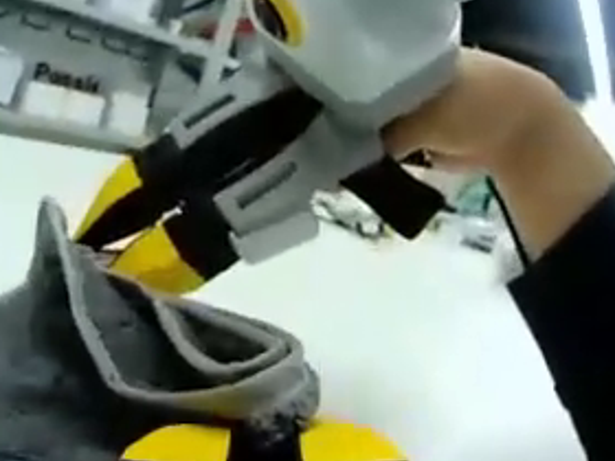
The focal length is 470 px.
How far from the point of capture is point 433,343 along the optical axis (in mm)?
452

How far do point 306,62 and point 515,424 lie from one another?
0.989ft

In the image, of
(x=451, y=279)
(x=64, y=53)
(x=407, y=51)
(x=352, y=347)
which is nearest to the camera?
(x=407, y=51)

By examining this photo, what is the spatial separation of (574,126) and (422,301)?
43.0 centimetres

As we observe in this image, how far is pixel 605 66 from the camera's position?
3.755 m

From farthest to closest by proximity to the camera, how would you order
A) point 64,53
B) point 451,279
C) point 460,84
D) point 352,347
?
point 64,53
point 451,279
point 352,347
point 460,84

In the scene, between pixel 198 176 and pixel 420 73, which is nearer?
pixel 420 73

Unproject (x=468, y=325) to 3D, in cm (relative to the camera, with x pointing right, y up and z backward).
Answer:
(20.6, -12.1, -55.8)

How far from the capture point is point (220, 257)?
20.1cm

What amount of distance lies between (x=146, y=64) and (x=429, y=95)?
314.1cm

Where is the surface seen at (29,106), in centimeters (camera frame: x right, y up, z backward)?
(-149.5, 67.1, -214.0)

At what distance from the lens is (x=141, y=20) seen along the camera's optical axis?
6.913ft

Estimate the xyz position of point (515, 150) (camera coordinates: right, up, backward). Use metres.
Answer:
(0.103, 0.038, -0.212)

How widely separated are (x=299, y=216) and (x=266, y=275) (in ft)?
1.037

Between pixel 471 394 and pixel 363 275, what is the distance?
313 mm

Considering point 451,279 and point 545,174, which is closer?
point 545,174

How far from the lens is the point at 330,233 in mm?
914

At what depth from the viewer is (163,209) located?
0.215 metres

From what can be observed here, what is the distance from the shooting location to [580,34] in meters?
4.144

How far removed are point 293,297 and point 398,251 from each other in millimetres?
550

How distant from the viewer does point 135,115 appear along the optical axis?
2.657 meters

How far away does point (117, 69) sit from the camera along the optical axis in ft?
9.074
